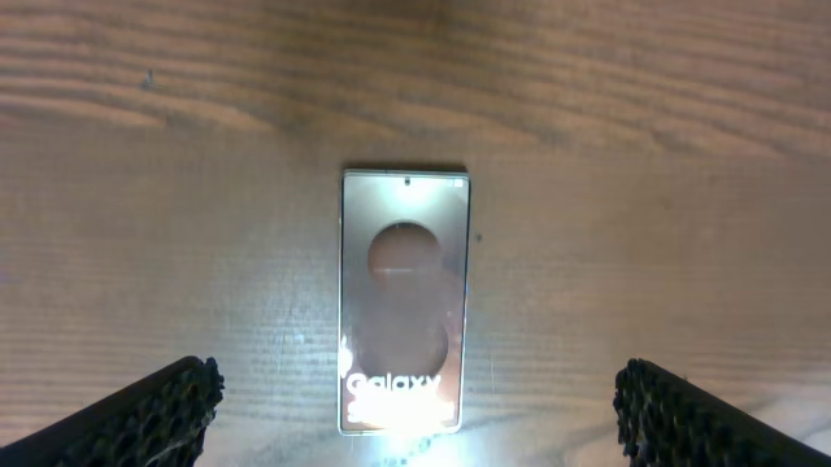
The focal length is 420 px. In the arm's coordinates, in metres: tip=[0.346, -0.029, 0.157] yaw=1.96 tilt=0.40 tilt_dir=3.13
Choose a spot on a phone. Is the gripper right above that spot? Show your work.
Phone: pixel (405, 208)
Going straight down, the gripper lands at: (373, 267)
Error right in the picture ≈ 0.018 m
Error up in the picture ≈ 0.035 m
Picture right, in the arm's axes = (cos(yaw), sin(yaw)) = (cos(1.96), sin(1.96)) = (-0.379, 0.925)
Picture up, in the arm's axes = (-sin(yaw), cos(yaw)) = (-0.925, -0.379)
Move = error right · picture right + error up · picture up = 0.018 · (-0.379, 0.925) + 0.035 · (-0.925, -0.379) = (-0.039, 0.003) m
Goal = tip + move = (0.346, -0.029) + (-0.039, 0.003) = (0.307, -0.026) m
Distance to move = √((-0.039)² + 0.003²) = 0.039 m
Lined up (within 0.02 m)? 0.039 ≥ 0.02, so no
